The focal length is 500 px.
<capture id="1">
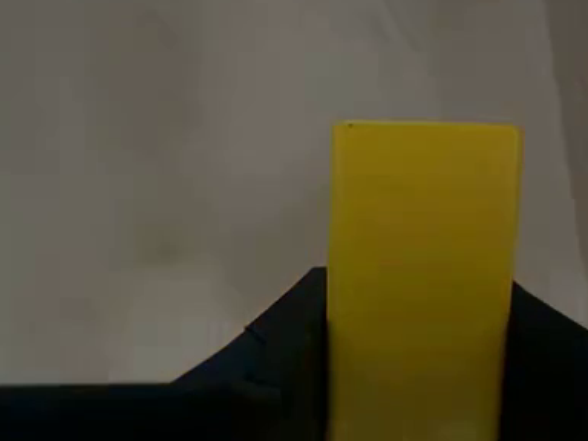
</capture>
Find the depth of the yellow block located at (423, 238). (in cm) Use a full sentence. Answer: The distance between the camera and the yellow block located at (423, 238) comes out to 7.8 centimetres.
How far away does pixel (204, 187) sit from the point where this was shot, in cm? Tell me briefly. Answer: The camera is separated from pixel (204, 187) by 18.6 centimetres.
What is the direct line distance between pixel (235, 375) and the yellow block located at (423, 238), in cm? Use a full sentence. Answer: The direct distance between pixel (235, 375) and the yellow block located at (423, 238) works out to 3.5 centimetres.
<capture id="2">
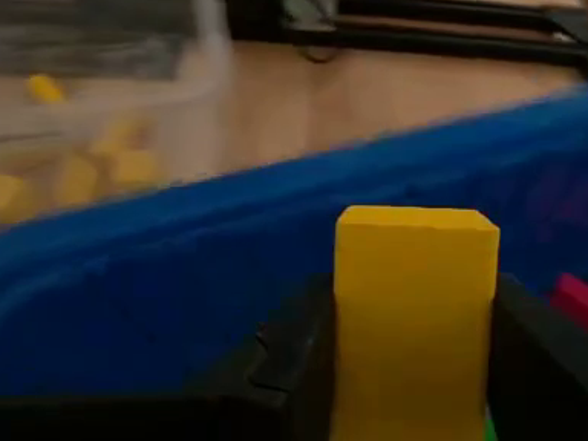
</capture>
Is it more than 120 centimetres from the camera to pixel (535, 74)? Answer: No.
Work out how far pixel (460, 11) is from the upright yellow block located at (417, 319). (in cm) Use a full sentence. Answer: The actual distance between pixel (460, 11) and the upright yellow block located at (417, 319) is close to 53.0 centimetres.
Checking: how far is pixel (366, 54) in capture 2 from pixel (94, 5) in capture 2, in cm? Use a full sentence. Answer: distance from pixel (366, 54) in capture 2 to pixel (94, 5) in capture 2 is roughly 26.6 centimetres
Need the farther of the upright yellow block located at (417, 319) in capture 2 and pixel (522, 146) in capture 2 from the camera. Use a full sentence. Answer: Of the upright yellow block located at (417, 319) in capture 2 and pixel (522, 146) in capture 2, the one sitting further away is pixel (522, 146) in capture 2.
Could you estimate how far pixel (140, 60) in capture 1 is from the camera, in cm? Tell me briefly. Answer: The scene depth at pixel (140, 60) in capture 1 is 18.8 centimetres.
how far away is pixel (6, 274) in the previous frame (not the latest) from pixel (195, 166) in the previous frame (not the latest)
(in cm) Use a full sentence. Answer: A string stretched from pixel (195, 166) in the previous frame (not the latest) to pixel (6, 274) in the previous frame (not the latest) would measure 8.0 centimetres.
